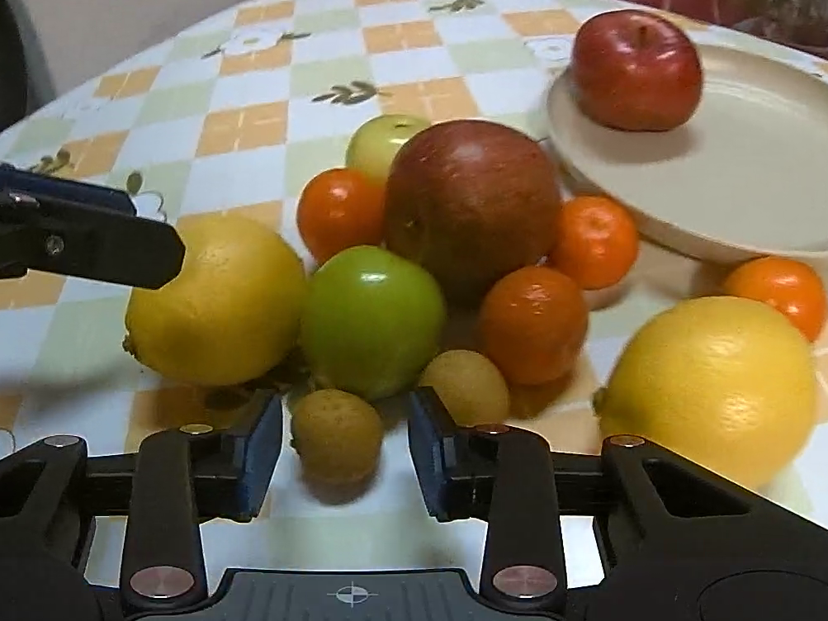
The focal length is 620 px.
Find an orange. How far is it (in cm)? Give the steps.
Location: (531, 315)
Edge pixels: (533, 266), (533, 385)
Apparent size = 385 - 266 = 119 px
Physical size ≈ 3.8 cm
Depth = focal length * physical size / apparent size = 620 * 3.8 / 119 = 19.8 cm
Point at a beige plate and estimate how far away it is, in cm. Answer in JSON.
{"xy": [778, 166], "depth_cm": 25.5}
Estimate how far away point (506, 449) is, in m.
0.093
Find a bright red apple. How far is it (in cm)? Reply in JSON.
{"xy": [636, 68], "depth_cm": 25.9}
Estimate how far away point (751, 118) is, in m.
0.289
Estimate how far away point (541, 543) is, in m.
0.064
